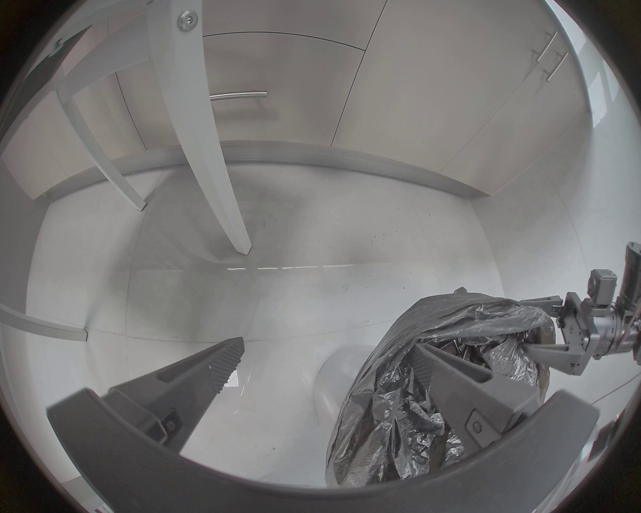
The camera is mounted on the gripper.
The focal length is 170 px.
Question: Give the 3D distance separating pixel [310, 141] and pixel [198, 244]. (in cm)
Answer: 34.4 cm

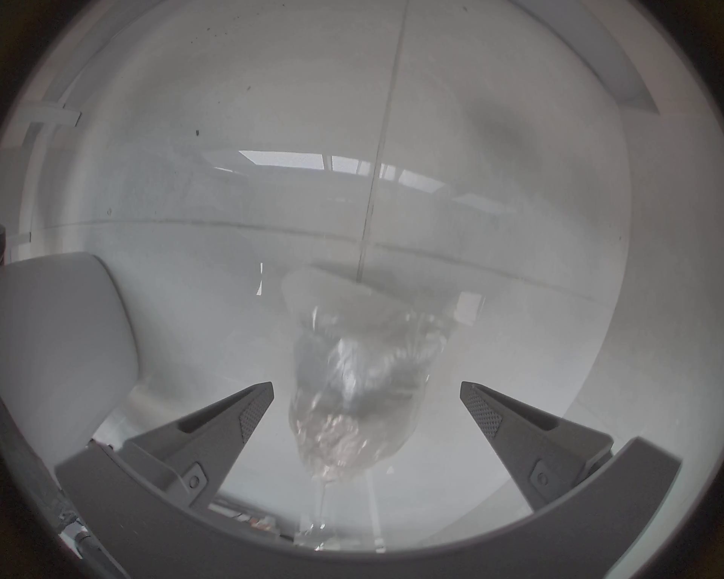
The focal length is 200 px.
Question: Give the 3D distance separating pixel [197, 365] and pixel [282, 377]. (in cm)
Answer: 8.8 cm

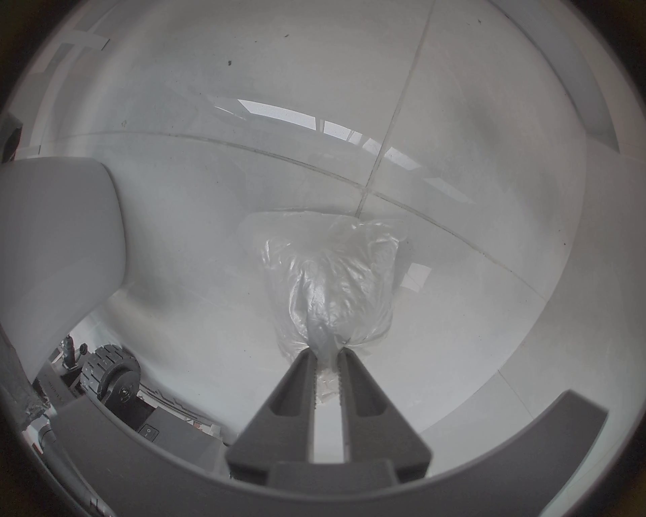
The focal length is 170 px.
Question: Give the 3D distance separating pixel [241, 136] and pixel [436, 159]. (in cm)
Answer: 15.7 cm

